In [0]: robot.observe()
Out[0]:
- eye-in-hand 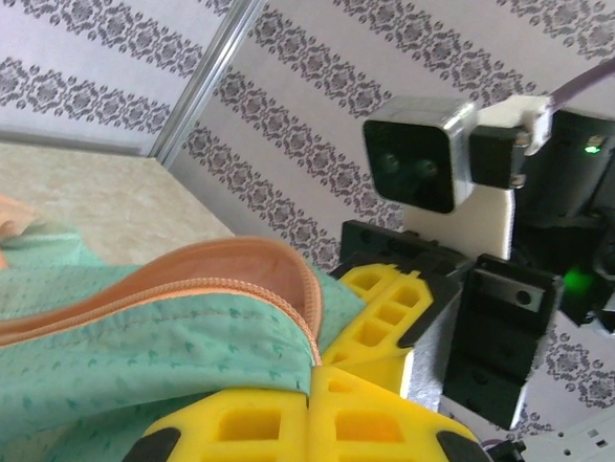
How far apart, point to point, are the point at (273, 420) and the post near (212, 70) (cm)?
around 84.8cm
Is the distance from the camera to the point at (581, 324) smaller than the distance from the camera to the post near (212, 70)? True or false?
true
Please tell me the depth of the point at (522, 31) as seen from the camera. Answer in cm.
around 63.6cm
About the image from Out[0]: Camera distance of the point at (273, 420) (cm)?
around 7.1cm
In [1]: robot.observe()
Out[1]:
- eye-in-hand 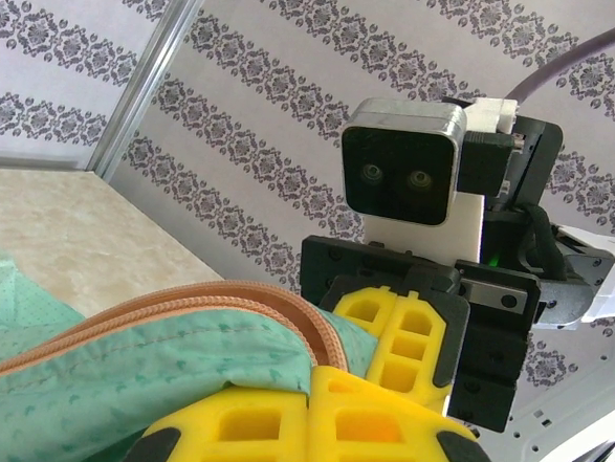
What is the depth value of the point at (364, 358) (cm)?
around 13.0cm
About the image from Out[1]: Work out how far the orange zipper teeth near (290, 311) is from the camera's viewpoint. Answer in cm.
around 10.4cm
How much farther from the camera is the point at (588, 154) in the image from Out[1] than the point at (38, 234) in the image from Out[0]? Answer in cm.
20.6cm
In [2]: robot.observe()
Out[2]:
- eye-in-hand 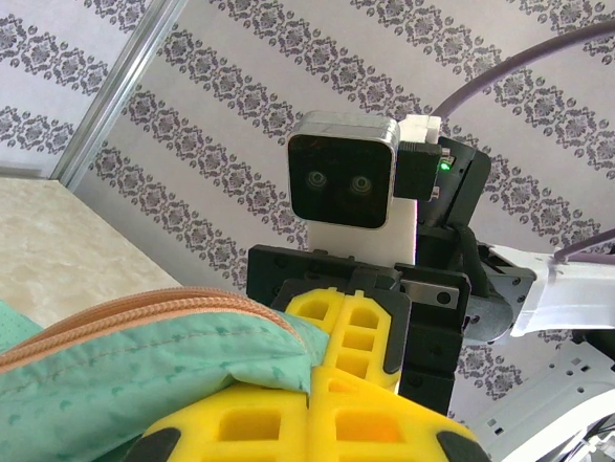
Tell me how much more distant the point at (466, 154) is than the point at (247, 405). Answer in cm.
around 17.9cm
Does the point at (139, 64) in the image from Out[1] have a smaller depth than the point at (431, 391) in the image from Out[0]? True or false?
false
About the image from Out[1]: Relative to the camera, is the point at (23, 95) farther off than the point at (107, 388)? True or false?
true
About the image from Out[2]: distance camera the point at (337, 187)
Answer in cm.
around 16.7cm
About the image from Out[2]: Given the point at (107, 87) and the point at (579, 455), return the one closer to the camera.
the point at (579, 455)
